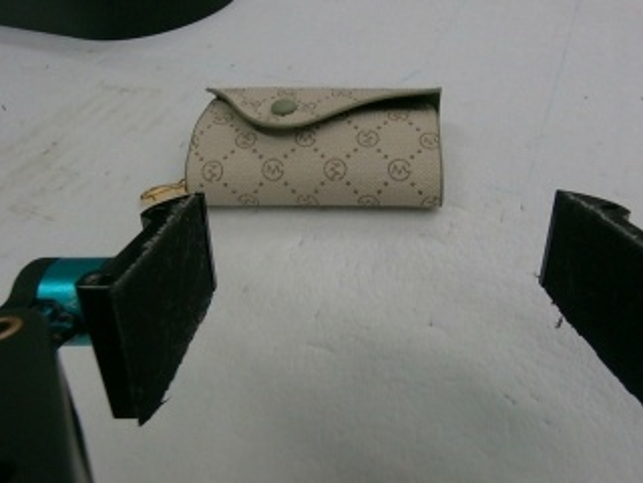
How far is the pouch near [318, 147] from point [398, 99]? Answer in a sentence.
In the real scene, the pouch near [318, 147] and point [398, 99] are separated by 0.048 metres, point to point.
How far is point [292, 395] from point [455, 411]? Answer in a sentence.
In the real scene, point [292, 395] and point [455, 411] are separated by 0.047 metres, point to point.
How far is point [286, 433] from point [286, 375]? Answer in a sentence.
In the real scene, point [286, 433] and point [286, 375] are separated by 0.017 metres, point to point.
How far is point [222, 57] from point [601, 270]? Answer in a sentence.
In the real scene, point [222, 57] and point [601, 270] are separated by 0.263 metres, point to point.
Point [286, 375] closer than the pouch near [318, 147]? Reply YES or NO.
YES
